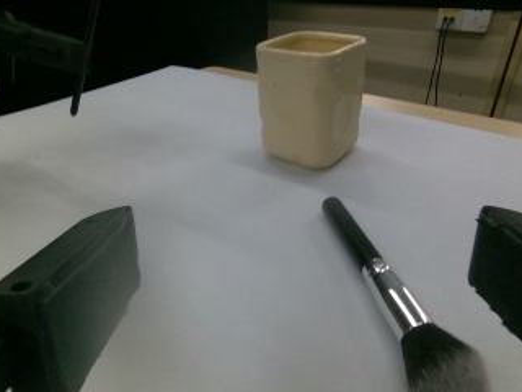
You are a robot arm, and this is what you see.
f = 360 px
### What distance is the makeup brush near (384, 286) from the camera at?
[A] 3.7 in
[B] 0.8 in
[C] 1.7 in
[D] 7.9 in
[D]

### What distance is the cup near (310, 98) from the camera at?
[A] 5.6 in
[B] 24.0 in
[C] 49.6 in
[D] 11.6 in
[D]

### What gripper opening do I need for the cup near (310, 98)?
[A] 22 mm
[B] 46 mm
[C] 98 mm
[C]

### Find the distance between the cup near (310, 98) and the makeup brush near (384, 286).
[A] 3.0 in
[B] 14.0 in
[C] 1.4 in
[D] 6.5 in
[D]

